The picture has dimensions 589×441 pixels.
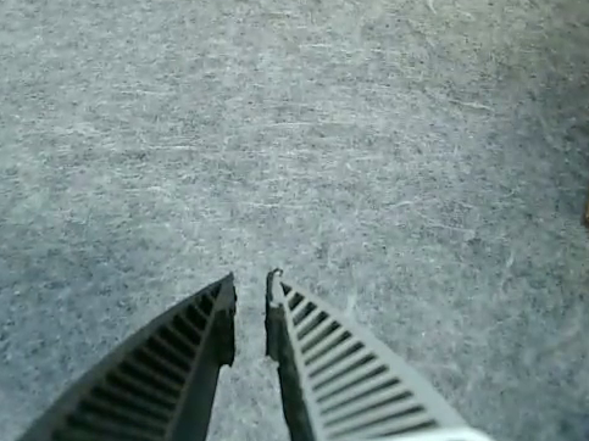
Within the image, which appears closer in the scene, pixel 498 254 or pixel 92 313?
pixel 92 313

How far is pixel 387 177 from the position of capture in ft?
0.70

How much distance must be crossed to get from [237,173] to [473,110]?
10.7cm

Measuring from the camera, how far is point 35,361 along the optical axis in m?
0.16

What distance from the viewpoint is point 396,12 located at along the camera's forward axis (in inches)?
9.98

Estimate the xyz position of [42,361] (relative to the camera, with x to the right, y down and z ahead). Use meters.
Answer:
(-0.076, 0.042, 0.164)

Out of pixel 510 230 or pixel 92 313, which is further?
pixel 510 230

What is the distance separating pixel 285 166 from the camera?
208 millimetres

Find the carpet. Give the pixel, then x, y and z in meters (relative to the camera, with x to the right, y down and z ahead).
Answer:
(244, 99), at (-0.020, -0.048, 0.217)

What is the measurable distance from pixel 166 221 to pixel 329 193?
2.41 inches

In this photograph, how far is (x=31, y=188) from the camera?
7.29 inches

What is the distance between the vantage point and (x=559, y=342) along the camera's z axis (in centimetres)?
20.0

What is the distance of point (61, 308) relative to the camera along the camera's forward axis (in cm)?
17.1

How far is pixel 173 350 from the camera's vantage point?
0.341 ft

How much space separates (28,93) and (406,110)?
14.9 cm

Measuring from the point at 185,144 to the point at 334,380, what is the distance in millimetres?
128

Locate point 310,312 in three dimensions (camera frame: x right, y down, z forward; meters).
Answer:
(0.003, 0.019, 0.115)

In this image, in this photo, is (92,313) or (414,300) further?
(414,300)
